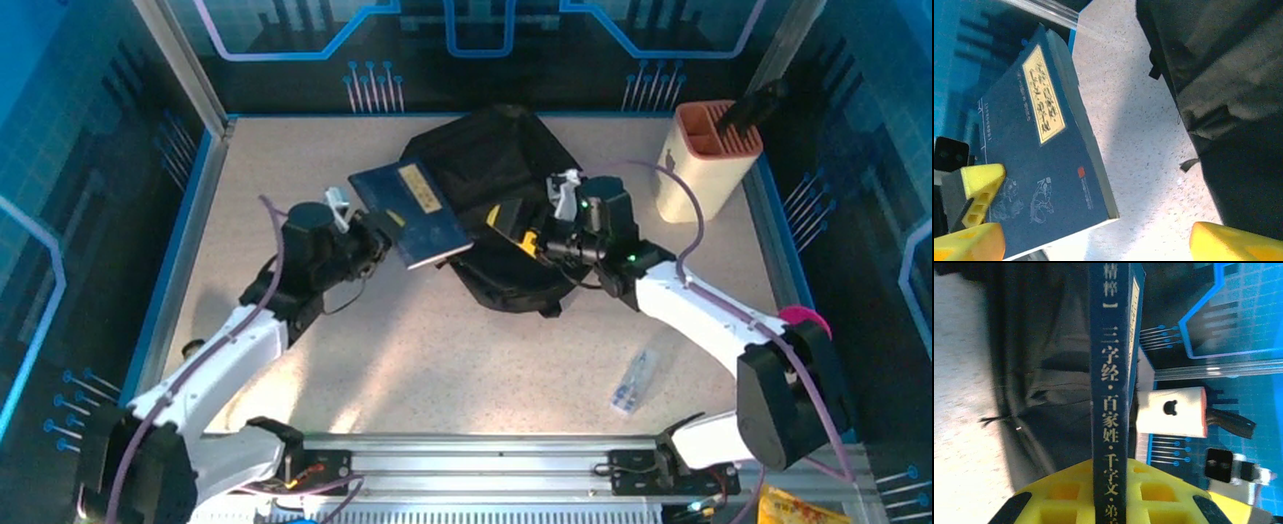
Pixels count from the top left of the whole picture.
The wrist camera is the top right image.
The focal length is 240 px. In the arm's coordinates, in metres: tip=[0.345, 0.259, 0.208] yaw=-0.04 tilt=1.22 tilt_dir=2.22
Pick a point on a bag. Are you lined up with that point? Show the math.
Bag: at (1225, 90)
Where the gripper would land, going straight down: (1272, 233)
Gap right in the image ≈ -0.008 m
Gap up in the image ≈ 0.116 m
Image right, in the arm's axes = (cos(yaw), sin(yaw)) = (cos(-0.04), sin(-0.04)) = (0.999, -0.040)
Image up, in the arm's axes = (-sin(yaw), cos(yaw)) = (0.040, 0.999)
Move = gap right · image right + gap up · image up = -0.008 · (0.999, -0.040) + 0.116 · (0.040, 0.999) = (-0.003, 0.116) m
New position = tip + move = (0.345, 0.259) + (-0.003, 0.116) = (0.342, 0.375) m
Length of the move = √((-0.003)² + 0.116²) = 0.116 m
Lined up (within 0.02 m)? 0.116 ≥ 0.02, so no
